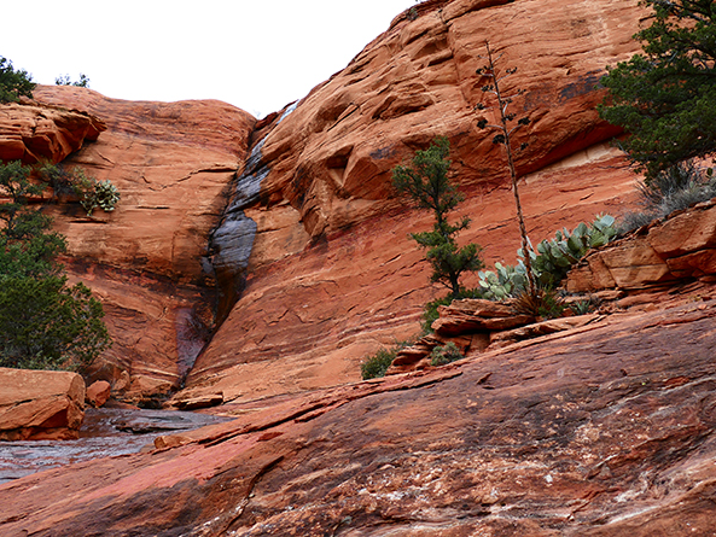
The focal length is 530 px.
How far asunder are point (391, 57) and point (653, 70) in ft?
57.1

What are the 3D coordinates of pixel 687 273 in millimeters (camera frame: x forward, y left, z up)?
(8188, -5054, -71)

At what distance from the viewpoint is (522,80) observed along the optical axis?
65.6 ft

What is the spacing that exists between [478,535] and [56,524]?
3.13 meters

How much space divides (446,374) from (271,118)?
35249 mm

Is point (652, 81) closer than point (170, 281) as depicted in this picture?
Yes

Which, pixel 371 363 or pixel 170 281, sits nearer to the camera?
pixel 371 363

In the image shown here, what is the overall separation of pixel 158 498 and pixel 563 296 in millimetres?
7780

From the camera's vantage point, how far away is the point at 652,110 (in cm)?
1036

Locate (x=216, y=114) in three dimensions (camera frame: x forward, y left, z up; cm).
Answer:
(3657, 982, 1075)

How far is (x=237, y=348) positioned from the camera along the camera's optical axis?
22474 mm

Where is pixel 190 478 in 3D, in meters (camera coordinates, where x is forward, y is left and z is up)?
(3.89, 1.23, -1.53)

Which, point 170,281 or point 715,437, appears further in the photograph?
point 170,281

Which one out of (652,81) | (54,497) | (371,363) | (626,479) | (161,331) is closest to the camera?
(626,479)

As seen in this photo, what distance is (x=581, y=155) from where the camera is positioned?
19240 millimetres

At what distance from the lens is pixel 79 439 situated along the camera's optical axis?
10.3 m

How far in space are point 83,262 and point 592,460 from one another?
2798cm

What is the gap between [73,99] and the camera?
34227 mm

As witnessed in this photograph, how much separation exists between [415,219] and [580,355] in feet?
56.0

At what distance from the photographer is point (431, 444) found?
10.8 feet

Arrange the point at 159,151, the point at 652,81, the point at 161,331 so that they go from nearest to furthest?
the point at 652,81
the point at 161,331
the point at 159,151

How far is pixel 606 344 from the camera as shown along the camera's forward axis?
4490mm

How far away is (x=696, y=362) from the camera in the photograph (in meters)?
3.39
